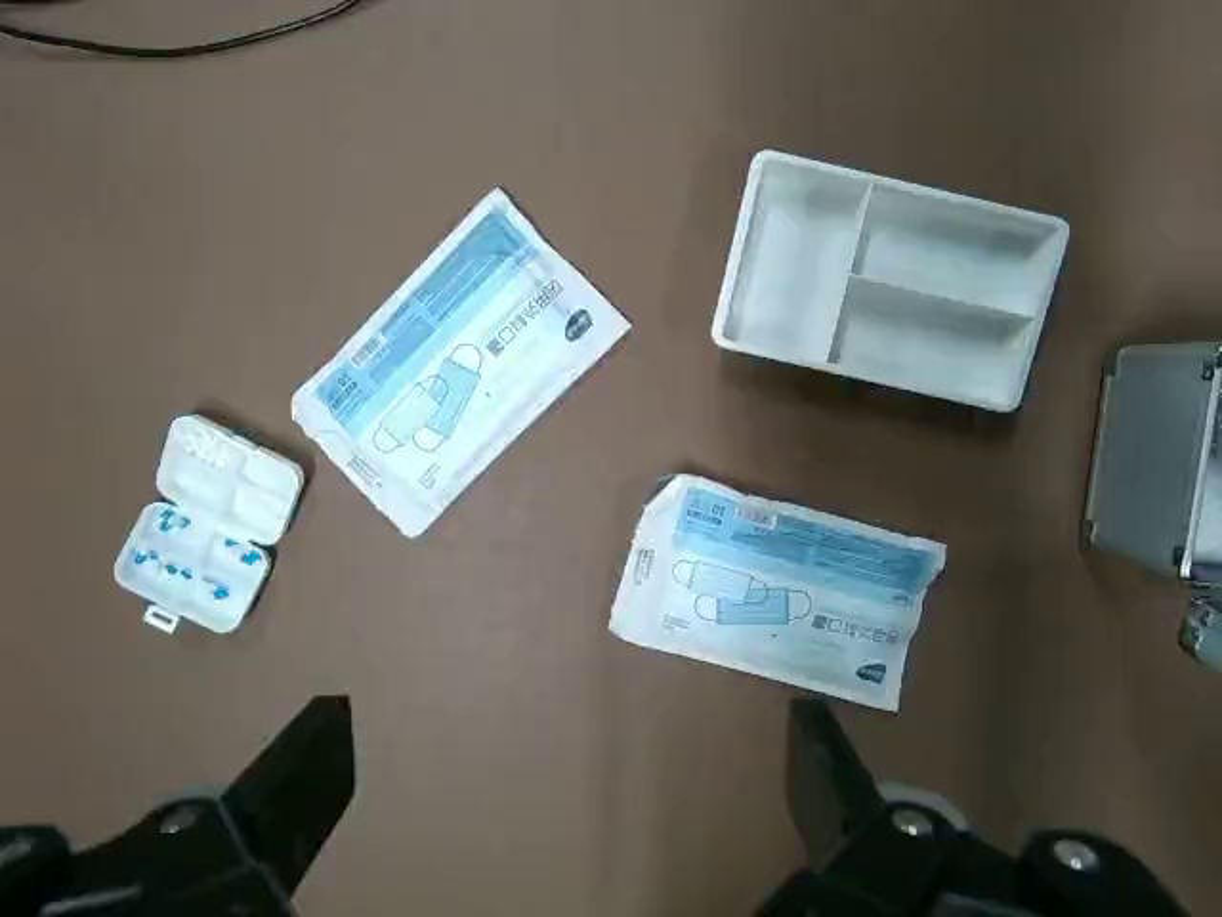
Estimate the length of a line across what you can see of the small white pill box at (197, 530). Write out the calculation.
Actual span ≈ 10.9 cm
Opposite edges: (143, 508), (269, 559)
Span in pixels = √((269 - 143)² + (559 - 508)²) = 136 px
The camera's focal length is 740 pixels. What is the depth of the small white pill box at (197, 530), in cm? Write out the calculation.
Depth = focal length · actual span / span in pixels = 740 · 10.9 / 136 = 59.3 cm
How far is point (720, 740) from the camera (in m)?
0.619
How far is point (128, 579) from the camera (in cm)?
60.1
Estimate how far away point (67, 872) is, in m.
0.094
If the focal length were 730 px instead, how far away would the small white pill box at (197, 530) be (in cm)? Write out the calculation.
Depth = focal length · actual span / span in pixels = 730 · 10.9 / 136 = 58.5 cm
